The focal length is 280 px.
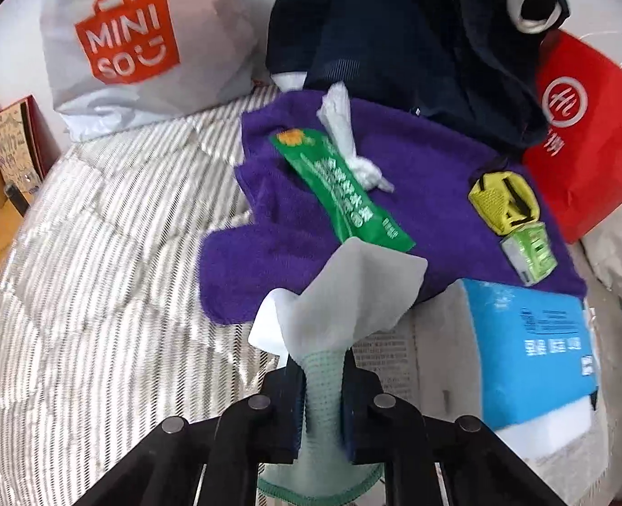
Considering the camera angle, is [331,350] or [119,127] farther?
[119,127]

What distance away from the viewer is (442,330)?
146mm

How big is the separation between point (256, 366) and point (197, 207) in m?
0.13

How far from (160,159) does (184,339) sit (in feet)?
0.56

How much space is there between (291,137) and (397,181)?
4.21 inches

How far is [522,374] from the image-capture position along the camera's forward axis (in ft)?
0.35

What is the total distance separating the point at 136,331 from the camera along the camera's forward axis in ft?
0.47

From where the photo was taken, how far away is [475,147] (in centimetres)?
28.1

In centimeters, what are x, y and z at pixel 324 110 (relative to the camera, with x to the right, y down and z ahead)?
(1.0, -11.8, 21.1)

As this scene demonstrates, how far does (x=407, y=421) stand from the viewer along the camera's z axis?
0.209 feet

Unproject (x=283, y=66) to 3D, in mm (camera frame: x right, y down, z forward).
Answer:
(-32, -212, 265)

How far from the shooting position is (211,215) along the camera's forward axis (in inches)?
7.80

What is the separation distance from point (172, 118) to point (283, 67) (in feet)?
0.44

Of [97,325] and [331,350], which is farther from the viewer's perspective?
[97,325]

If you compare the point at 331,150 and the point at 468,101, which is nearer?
the point at 331,150

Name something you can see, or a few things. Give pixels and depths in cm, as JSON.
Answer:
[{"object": "mint-and-white glove", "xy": [346, 297], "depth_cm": 10.8}]

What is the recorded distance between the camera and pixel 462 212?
24.7 cm

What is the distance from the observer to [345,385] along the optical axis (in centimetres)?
8.5
